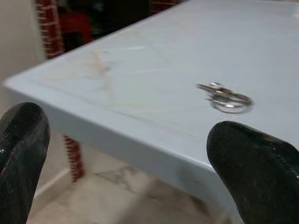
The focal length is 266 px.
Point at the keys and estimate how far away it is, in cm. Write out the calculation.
Location: (224, 96)
Edge pixels: (196, 86), (248, 110)
Apparent span = sqrt((248 - 196)**2 + (110 - 86)**2) = 57 px
Physical span ~ 7.1 cm
Distance = focal length * physical span / apparent span = 266 * 7.1 / 57 = 33.1 cm
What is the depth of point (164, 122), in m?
0.285
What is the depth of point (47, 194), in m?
1.046
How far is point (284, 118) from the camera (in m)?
0.276
